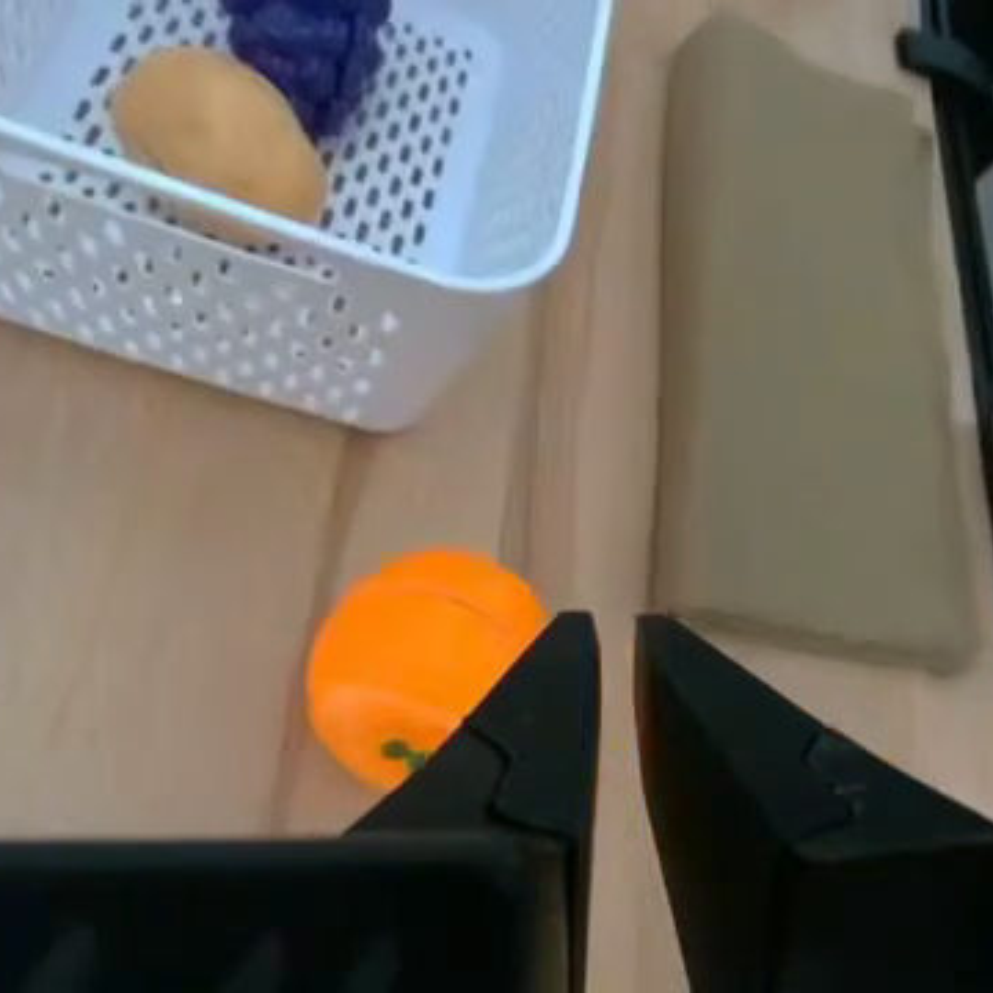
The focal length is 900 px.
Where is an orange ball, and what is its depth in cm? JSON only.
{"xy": [428, 633], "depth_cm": 18.5}
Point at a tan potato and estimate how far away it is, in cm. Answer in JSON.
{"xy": [208, 122], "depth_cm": 22.3}
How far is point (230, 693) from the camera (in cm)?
21.0
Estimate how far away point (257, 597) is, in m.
0.221
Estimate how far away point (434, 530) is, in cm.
24.5
